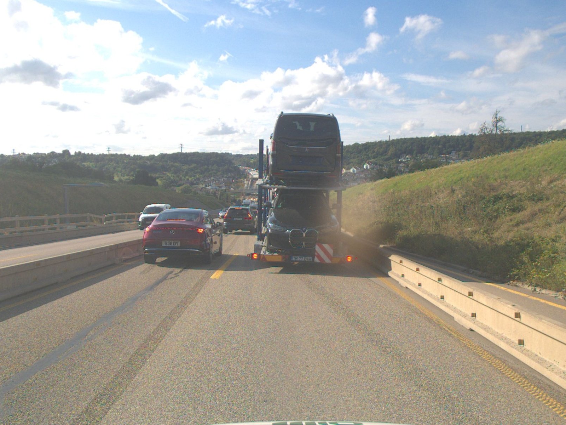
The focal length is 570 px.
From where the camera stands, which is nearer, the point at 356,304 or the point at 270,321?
the point at 270,321

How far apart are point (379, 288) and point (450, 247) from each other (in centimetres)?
683

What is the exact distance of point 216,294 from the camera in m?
10.2

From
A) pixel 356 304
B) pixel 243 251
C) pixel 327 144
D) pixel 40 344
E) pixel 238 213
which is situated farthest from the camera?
pixel 238 213

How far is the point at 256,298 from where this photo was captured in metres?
9.88

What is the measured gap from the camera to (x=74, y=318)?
7.91 m

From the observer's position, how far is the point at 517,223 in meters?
22.5

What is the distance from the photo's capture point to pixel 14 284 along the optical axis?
376 inches

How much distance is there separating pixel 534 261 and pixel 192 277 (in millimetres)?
7236

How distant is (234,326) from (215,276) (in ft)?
18.1

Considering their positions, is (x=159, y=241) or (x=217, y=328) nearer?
(x=217, y=328)

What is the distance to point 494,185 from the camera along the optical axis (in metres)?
36.6

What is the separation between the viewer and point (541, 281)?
36.7 ft

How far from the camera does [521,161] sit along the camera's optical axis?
4083 centimetres

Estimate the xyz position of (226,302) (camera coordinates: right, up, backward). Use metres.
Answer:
(-0.93, -1.42, -9.48)

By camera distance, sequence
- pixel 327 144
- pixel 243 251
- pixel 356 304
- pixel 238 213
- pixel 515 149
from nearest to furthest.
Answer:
pixel 356 304, pixel 327 144, pixel 243 251, pixel 238 213, pixel 515 149

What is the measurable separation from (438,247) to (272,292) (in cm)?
864

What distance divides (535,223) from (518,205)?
423 cm

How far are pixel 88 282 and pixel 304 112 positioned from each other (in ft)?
20.7

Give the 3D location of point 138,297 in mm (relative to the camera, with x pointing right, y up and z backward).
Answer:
(-2467, -1387, -9806)

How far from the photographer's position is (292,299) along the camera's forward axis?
9.75 m

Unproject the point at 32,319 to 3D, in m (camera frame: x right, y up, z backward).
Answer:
(-3.37, -1.38, -7.72)

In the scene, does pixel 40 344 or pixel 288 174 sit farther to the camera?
pixel 288 174
